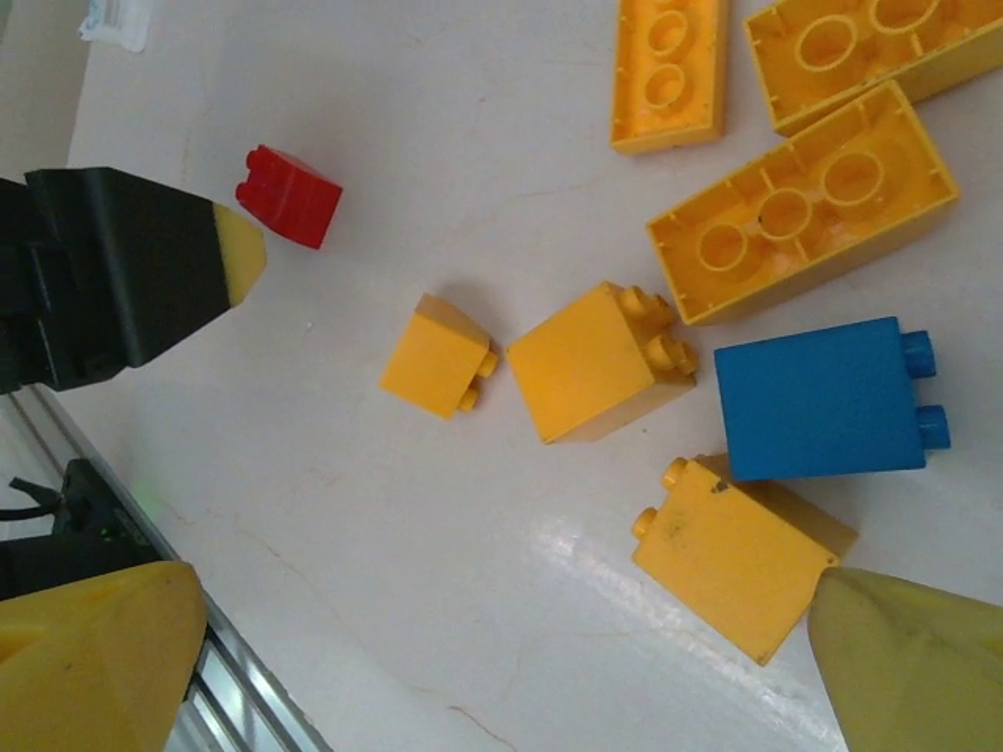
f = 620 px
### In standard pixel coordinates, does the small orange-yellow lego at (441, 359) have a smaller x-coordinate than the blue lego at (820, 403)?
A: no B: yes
B

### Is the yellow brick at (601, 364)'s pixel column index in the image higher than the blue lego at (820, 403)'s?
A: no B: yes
A

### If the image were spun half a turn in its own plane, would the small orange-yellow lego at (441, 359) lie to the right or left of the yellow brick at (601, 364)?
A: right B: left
A

